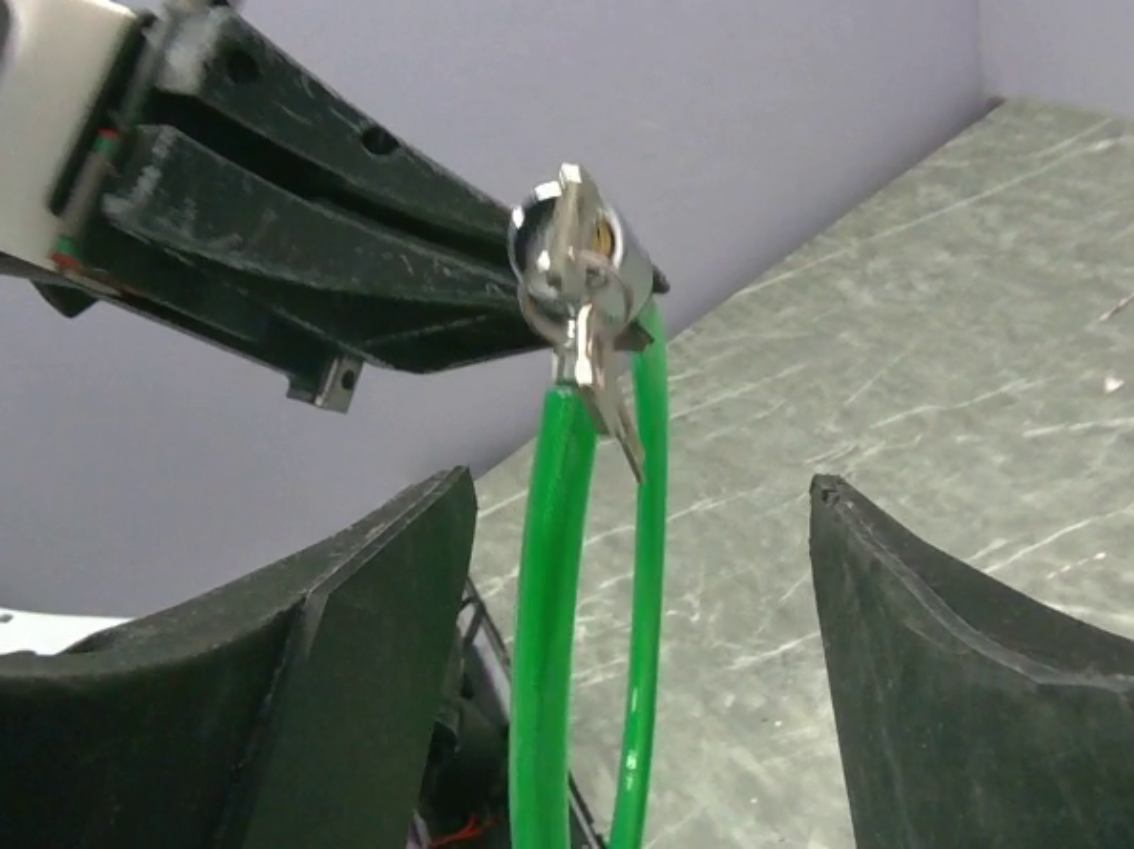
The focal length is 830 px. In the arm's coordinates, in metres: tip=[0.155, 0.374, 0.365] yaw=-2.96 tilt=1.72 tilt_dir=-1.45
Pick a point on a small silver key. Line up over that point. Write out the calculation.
Small silver key: pixel (566, 248)
Spot straight below the gripper: below the picture
Gap right in the picture ~ 0.004 m
Gap up in the picture ~ 0.022 m
Picture right, in the arm's axes = (cos(yaw), sin(yaw)) = (cos(-2.96), sin(-2.96)) = (-0.984, -0.181)
Picture up, in the arm's axes = (-sin(yaw), cos(yaw)) = (0.181, -0.984)
Move = gap right * picture right + gap up * picture up = 0.004 * (-0.984, -0.181) + 0.022 * (0.181, -0.984) = (0.000, -0.022) m
Target = tip + move = (0.155, 0.374) + (0.000, -0.022) = (0.155, 0.352) m
Length of the move = sqrt(0.000**2 + (-0.022)**2) = 0.022 m
Already lined up (within 0.02 m)? 0.022 >= 0.02, so no
